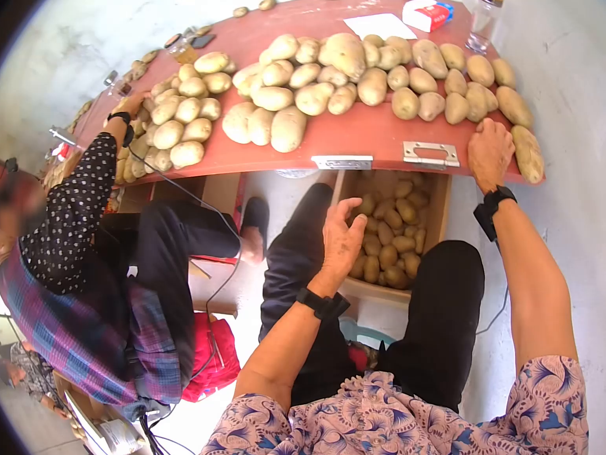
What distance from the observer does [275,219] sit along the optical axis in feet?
2.884

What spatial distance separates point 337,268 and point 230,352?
44.8cm

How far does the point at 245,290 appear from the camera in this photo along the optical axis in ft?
2.695

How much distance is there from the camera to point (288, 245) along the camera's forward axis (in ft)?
1.649

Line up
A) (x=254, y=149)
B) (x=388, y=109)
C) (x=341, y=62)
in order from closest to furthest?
1. (x=341, y=62)
2. (x=388, y=109)
3. (x=254, y=149)

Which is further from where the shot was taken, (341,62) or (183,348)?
(183,348)

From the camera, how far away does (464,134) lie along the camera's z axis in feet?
1.159

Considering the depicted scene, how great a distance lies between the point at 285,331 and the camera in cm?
31.1

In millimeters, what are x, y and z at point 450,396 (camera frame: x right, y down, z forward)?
(252, 301, 288)

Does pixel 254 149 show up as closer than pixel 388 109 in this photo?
No

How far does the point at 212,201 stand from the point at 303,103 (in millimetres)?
428

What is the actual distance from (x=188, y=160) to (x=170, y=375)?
449 mm

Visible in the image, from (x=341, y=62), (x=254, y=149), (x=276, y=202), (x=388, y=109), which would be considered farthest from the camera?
(x=276, y=202)

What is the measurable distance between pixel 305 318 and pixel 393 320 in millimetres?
501

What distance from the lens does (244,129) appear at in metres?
0.425

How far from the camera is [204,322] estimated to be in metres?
0.537

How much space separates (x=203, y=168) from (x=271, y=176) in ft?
1.370

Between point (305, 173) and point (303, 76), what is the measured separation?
0.456 meters

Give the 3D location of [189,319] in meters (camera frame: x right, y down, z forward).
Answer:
(-0.266, 0.205, 0.480)

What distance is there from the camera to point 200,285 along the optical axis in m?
0.902

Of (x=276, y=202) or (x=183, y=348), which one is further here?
(x=276, y=202)

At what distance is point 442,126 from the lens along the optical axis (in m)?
0.364

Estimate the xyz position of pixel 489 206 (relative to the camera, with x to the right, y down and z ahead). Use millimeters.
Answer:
(281, -35, 286)
